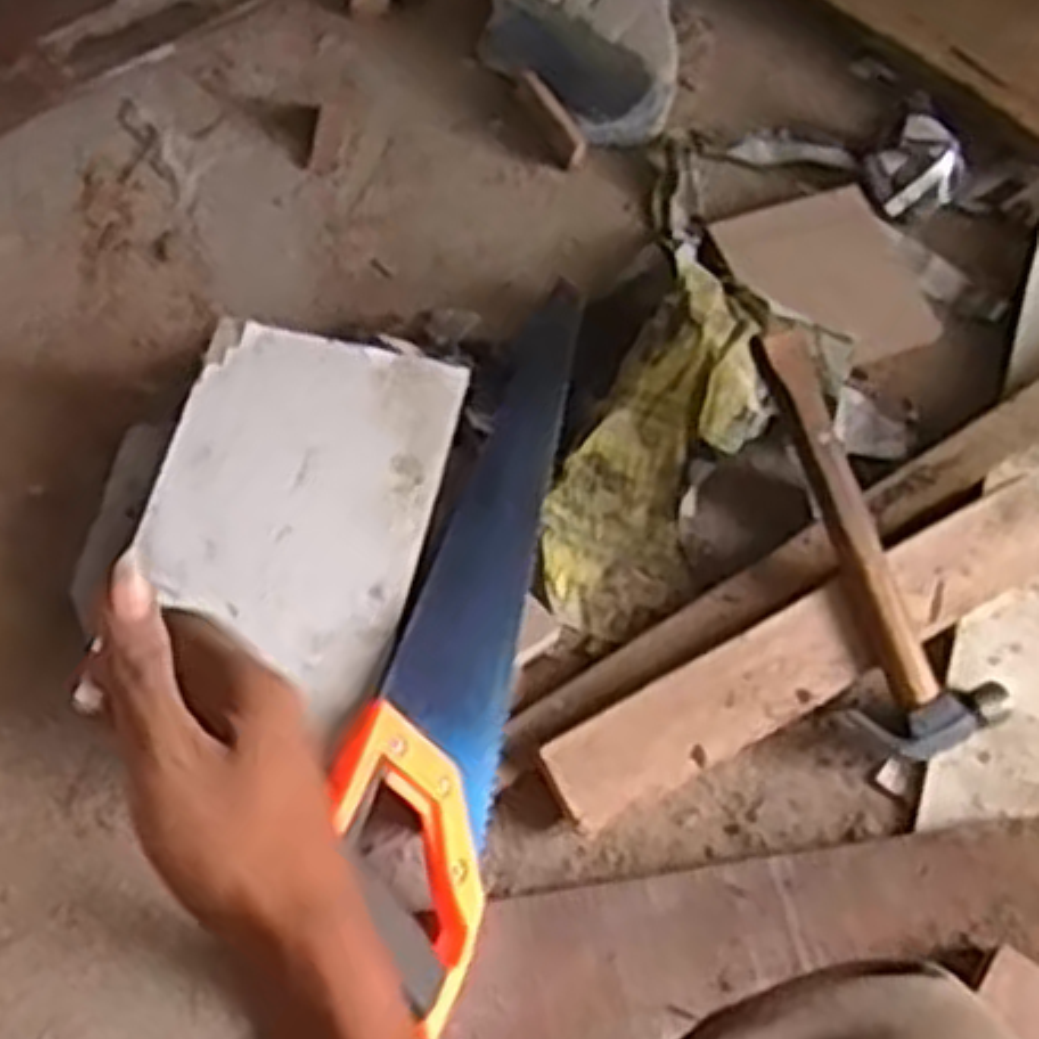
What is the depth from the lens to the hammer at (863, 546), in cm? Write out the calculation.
Opposite edges: (762, 333), (983, 730)
True size parallel to the image plane ≈ 25.6 cm
Apparent size = √((983 − 762)² + (730 − 333)²) = 454 px
Focal length ≈ 1440 px
Depth = focal length × true size ÷ apparent size = 1440 × 25.6 ÷ 454 = 81.2 cm
